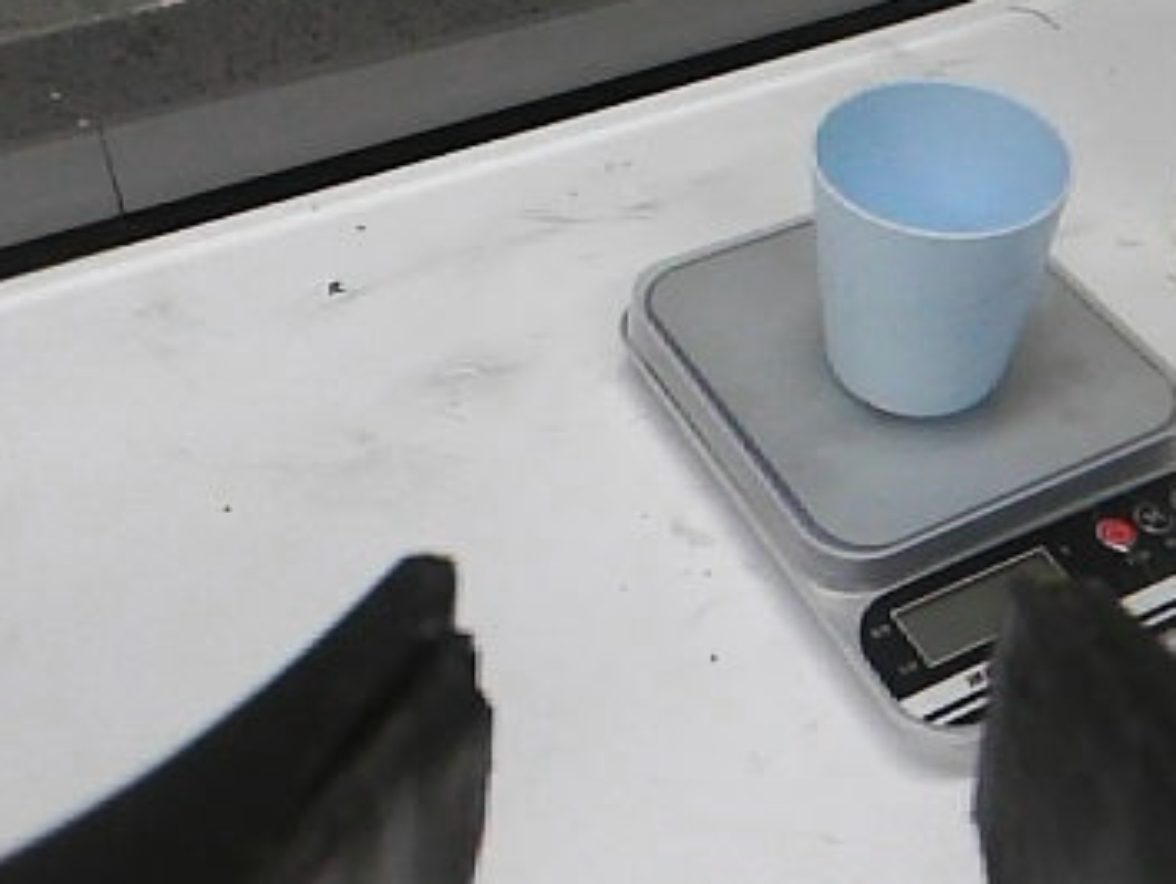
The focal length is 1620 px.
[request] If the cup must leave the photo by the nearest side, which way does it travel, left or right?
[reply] right
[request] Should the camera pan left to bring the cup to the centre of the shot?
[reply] no
